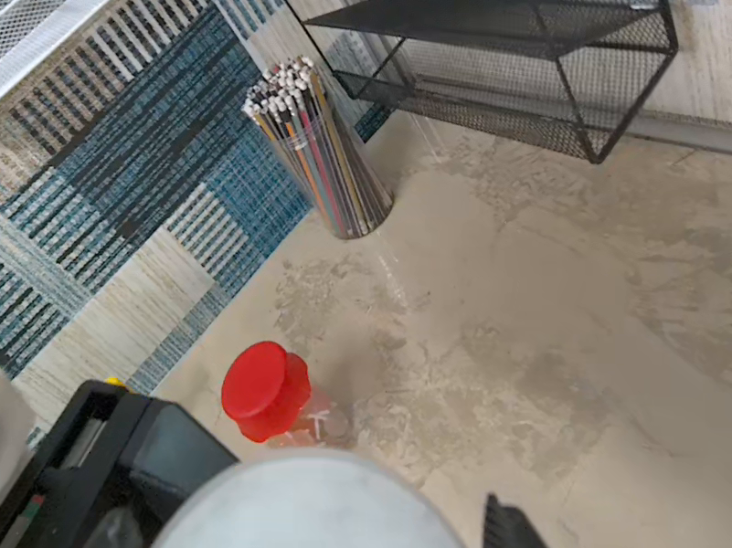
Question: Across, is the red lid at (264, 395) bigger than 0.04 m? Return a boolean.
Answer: True

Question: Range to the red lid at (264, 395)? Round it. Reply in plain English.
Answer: From the viewpoint of this photo, the red lid at (264, 395) is 0.48 m away.

